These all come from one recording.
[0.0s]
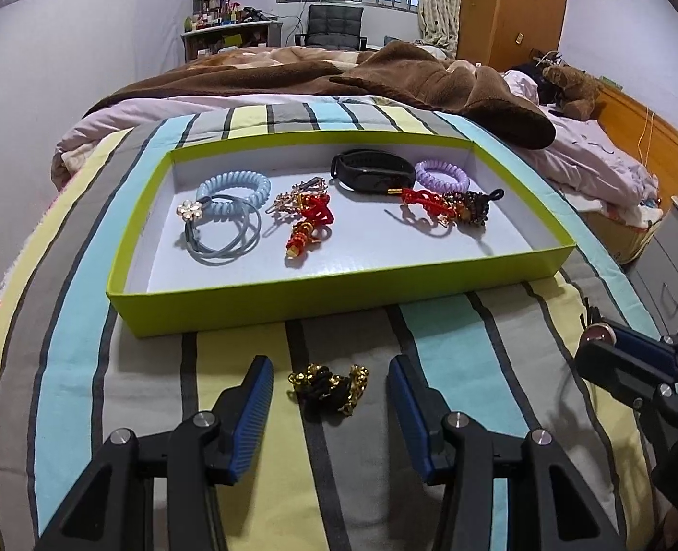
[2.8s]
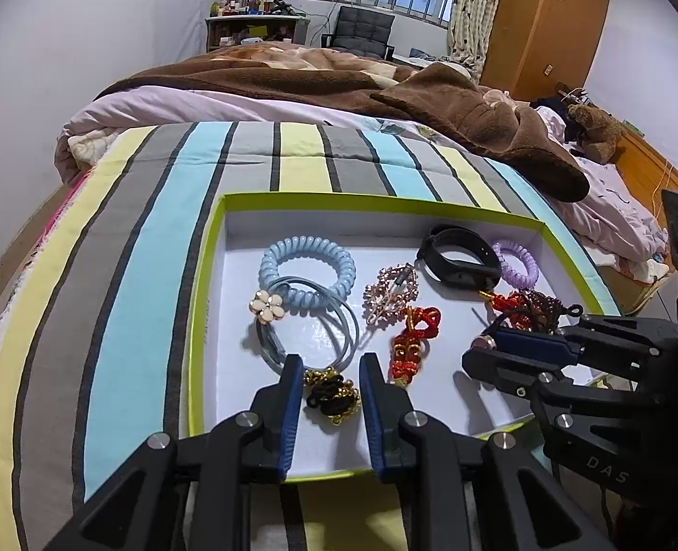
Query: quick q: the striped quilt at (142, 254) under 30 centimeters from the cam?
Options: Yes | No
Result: Yes
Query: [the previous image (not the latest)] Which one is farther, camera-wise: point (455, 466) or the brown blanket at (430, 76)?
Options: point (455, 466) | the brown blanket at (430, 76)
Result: the brown blanket at (430, 76)
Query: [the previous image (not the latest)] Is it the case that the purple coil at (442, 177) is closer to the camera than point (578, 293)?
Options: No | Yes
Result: No
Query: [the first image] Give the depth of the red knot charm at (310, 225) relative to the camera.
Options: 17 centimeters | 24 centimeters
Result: 17 centimeters
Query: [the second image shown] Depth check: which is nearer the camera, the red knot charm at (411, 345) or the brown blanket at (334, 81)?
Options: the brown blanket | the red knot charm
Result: the red knot charm
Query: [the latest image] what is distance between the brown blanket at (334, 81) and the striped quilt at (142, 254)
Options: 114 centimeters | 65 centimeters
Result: 65 centimeters
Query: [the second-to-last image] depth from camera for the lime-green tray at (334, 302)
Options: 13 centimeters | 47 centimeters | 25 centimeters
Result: 13 centimeters
